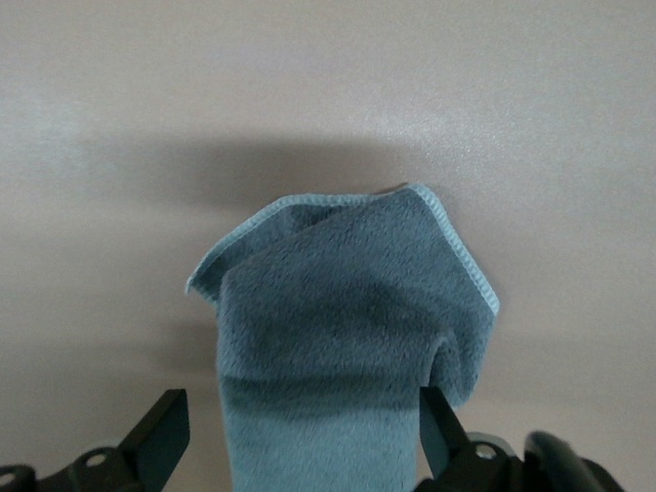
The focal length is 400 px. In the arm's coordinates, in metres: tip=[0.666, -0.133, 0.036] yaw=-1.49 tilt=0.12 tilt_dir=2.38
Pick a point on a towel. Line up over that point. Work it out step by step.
Towel: pixel (342, 339)
Spot straight below the gripper: (305, 386)
Error right in the image ≈ 0.016 m
Error up in the image ≈ 0.019 m
Image right, in the arm's axes = (cos(yaw), sin(yaw)) = (cos(-1.49), sin(-1.49)) = (0.081, -0.997)
Image up, in the arm's axes = (-sin(yaw), cos(yaw)) = (0.997, 0.081)
Move = error right · image right + error up · image up = 0.016 · (0.081, -0.997) + 0.019 · (0.997, 0.081) = (0.020, -0.014) m
Goal = tip + move = (0.666, -0.133) + (0.020, -0.014) = (0.686, -0.147) m
Distance to move = √(0.020² + (-0.014)²) = 0.024 m
Lined up before the move (within 0.02 m)? 0.024 ≥ 0.02, so no
